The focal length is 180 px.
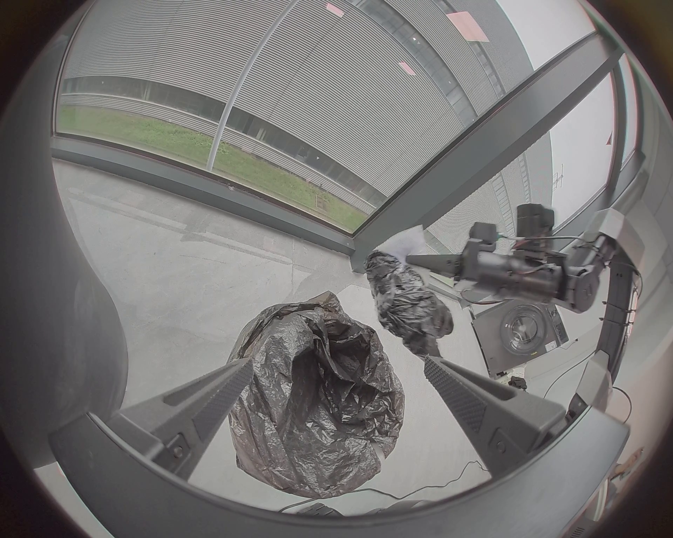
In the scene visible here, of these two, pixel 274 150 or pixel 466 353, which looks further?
pixel 466 353

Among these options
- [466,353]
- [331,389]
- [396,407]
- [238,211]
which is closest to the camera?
[396,407]

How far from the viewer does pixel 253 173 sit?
0.49 m

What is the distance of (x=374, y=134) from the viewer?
44.8 cm

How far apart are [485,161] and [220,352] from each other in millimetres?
800

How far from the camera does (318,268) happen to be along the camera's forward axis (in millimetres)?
620

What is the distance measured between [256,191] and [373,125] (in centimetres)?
41.0

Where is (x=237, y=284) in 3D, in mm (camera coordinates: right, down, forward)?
(-246, 34, 414)

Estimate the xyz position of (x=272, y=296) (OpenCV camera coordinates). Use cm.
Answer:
(-16.9, 6.8, 46.4)

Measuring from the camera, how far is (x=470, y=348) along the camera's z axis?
1.28m

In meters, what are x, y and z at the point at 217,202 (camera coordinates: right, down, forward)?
(-0.352, -0.202, 0.457)

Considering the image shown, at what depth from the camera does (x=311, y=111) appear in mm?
377

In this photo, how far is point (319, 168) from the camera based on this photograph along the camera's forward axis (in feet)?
1.72

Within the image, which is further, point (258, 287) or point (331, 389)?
point (258, 287)

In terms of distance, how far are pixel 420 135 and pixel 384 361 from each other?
61.4 centimetres

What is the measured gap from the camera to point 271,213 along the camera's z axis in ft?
1.79

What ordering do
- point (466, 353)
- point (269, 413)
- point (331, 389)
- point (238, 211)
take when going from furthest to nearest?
point (466, 353), point (238, 211), point (331, 389), point (269, 413)

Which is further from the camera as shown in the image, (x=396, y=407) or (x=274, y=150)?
(x=274, y=150)

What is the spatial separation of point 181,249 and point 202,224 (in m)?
0.10

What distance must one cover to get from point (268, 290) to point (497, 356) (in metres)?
2.11

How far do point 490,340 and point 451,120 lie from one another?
191.9 cm

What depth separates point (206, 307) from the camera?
13.42 inches

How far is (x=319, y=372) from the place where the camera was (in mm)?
283
